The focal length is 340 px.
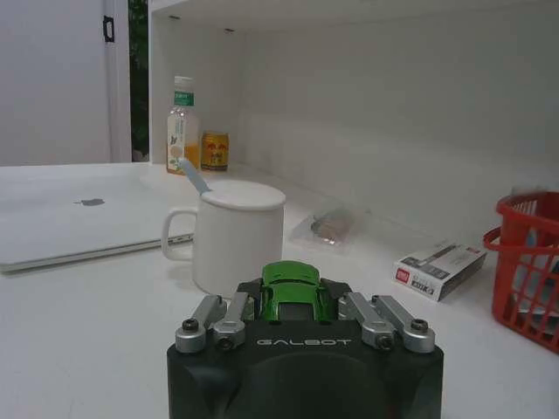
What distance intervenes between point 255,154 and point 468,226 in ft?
1.802

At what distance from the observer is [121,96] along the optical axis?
219.4 cm

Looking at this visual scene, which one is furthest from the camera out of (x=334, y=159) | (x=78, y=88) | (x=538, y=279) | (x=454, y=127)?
(x=78, y=88)

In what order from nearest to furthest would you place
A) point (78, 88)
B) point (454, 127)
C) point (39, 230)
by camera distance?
point (39, 230) → point (454, 127) → point (78, 88)

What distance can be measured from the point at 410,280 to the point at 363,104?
359 millimetres

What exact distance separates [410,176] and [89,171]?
626 mm

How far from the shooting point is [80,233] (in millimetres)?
401

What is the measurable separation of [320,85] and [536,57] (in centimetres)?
36.4

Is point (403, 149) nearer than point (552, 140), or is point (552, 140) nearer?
point (552, 140)

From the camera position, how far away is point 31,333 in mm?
256

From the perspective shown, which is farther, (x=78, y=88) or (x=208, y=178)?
(x=78, y=88)

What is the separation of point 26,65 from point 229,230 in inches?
86.86

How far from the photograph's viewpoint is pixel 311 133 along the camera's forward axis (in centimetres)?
72.9

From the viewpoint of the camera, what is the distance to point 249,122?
2.955 ft

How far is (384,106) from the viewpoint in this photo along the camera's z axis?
0.584m

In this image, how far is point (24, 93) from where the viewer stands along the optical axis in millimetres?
1895

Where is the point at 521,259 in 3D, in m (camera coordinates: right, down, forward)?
(0.220, 0.042, 0.301)

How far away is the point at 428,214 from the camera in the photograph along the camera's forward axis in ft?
1.793

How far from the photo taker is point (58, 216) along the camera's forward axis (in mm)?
438

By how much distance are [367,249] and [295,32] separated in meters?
0.509

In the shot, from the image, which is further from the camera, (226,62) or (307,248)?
(226,62)

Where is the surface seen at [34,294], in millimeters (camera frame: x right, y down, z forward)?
(-213, 73, 300)

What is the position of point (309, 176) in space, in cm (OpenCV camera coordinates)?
(7.6, -7.9, 75.0)
